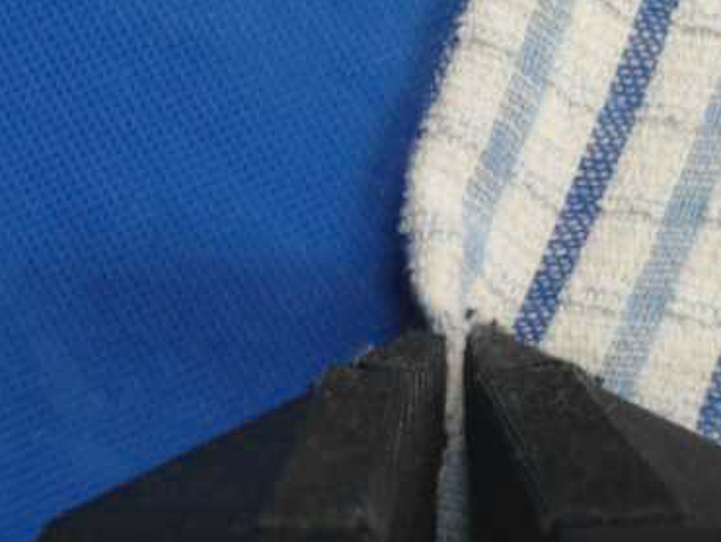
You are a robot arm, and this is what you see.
point (x=499, y=30) distance from lens ... 17 cm.
point (x=581, y=449) distance from lens ... 10 cm.
point (x=560, y=295) z-depth ... 17 cm.
line length point (x=499, y=30) to point (x=581, y=449) ... 9 cm.
distance from point (x=710, y=326) to point (x=560, y=295) ... 2 cm.
